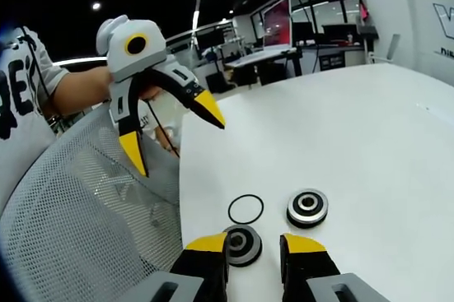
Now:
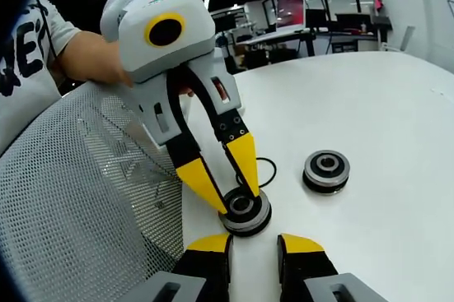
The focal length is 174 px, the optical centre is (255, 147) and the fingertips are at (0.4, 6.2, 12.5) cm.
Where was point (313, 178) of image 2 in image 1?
[295, 218]
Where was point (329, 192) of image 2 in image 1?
[311, 227]
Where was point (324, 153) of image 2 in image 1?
[304, 192]
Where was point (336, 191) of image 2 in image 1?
[318, 225]
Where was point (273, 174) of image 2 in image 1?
[261, 211]
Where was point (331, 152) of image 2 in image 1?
[311, 191]
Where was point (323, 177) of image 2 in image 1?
[304, 216]
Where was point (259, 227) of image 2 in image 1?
[251, 258]
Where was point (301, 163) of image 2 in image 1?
[285, 199]
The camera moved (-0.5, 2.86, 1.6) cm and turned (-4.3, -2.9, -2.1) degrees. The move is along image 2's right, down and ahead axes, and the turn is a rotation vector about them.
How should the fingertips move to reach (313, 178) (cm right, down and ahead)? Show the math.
Match in image 1: (295, 218)
Lens distortion: too large to triangulate
Depth by eye: about 13.6 cm
Right of the camera: about 4.8 cm
Down from the camera: about 2.6 cm
Offset = (right, down, depth) - fingertips = (4.8, 2.6, 13.6) - (0.4, 6.2, 12.5) = (4.4, -3.6, 1.1) cm
Between the fingers? no
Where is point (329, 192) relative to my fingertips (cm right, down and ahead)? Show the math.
Match in image 1: (311, 227)
Lens distortion: too large to triangulate
Depth by eye: about 13.3 cm
Right of the camera: about 6.3 cm
Down from the camera: about 3.8 cm
Offset = (right, down, depth) - fingertips = (6.3, 3.8, 13.3) - (0.4, 6.2, 12.5) = (5.9, -2.4, 0.8) cm
Between the fingers? no
